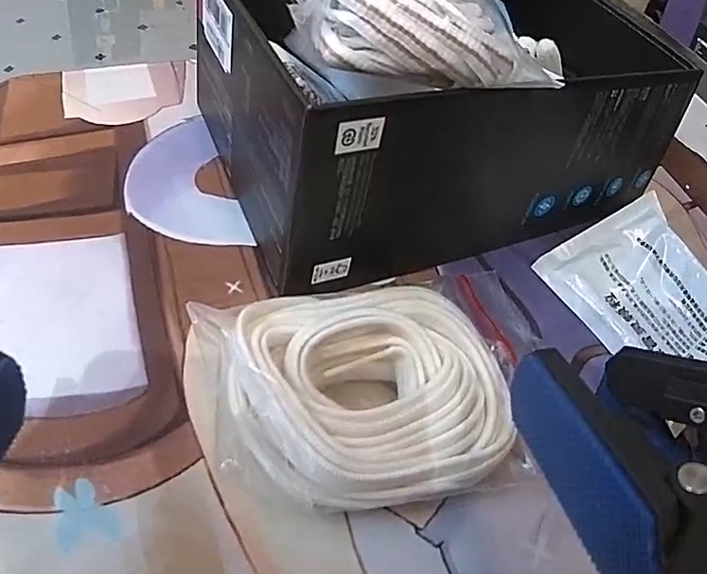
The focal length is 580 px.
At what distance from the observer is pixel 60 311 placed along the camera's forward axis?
0.541 feet

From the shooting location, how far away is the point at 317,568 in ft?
0.44

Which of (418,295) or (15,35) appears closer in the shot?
(418,295)

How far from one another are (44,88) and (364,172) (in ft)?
0.60

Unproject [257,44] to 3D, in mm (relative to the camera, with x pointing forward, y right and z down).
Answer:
(149, -26, -67)

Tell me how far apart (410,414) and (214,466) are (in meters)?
0.05

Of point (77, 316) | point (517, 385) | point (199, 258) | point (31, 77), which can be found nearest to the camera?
point (517, 385)

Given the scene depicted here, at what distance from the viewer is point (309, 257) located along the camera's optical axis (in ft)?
0.56

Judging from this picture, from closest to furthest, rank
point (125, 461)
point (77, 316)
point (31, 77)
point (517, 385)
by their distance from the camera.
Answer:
point (517, 385)
point (125, 461)
point (77, 316)
point (31, 77)

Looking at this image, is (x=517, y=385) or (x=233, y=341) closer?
(x=517, y=385)

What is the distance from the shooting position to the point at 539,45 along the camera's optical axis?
237mm

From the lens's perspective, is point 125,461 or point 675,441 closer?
point 125,461

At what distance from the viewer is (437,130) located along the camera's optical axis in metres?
0.15

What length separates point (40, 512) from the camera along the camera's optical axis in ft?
0.41

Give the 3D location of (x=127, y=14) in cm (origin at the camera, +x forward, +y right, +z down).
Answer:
(30.1, -13.4, -16.1)

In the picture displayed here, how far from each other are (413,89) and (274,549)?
0.12 meters

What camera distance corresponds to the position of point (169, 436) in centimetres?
14.9

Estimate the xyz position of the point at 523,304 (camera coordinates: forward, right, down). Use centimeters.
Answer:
(20.0, 6.0, 0.8)

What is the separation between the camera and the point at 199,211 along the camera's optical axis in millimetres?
203

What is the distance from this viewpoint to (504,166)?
0.577ft

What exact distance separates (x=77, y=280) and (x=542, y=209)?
166mm

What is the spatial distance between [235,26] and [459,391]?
126 mm

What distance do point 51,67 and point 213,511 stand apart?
23.6 centimetres
